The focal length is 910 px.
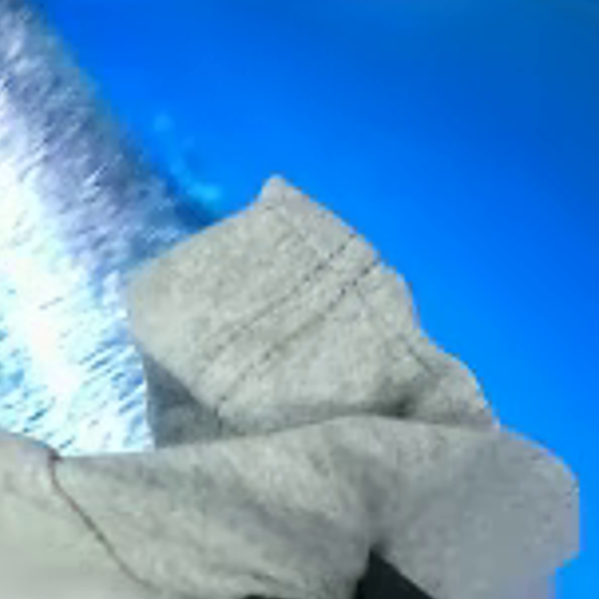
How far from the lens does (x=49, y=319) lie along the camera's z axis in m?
0.409

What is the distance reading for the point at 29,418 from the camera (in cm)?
39.3

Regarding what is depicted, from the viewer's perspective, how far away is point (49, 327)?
1.338 feet

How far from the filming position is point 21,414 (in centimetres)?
39.4
